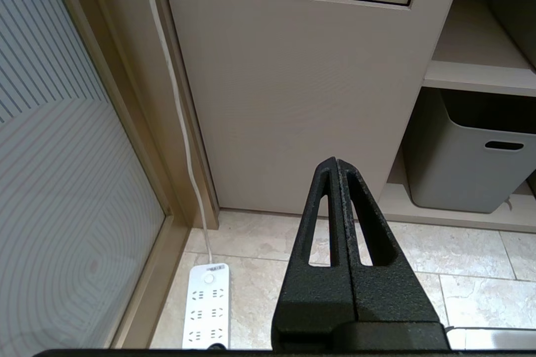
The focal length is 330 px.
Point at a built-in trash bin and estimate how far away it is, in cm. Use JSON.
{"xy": [481, 138], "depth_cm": 67.8}
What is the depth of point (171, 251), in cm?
76.6
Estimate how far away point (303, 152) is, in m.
0.706
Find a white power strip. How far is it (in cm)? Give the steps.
Pixel: (207, 311)
Endpoints: (186, 305), (230, 307)
Span in the image = sqrt((230 - 186)**2 + (307 - 305)**2) = 44 px
Actual span ~ 9.9 cm
Depth = focal length * actual span / span in the image = 330 * 9.9 / 44 = 74.2 cm
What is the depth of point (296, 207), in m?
0.865
